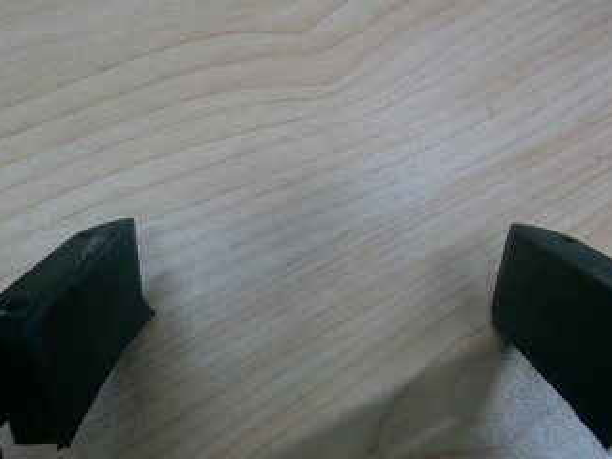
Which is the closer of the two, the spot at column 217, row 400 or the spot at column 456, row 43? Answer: The spot at column 217, row 400 is in front.
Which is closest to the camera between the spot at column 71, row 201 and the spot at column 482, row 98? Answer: Pretty sure it's the spot at column 71, row 201.
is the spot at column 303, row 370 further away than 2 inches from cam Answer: yes
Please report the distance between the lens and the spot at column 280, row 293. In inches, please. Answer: About 4.0 inches.
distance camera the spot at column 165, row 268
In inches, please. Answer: The camera is 4.0 inches from the spot at column 165, row 268.
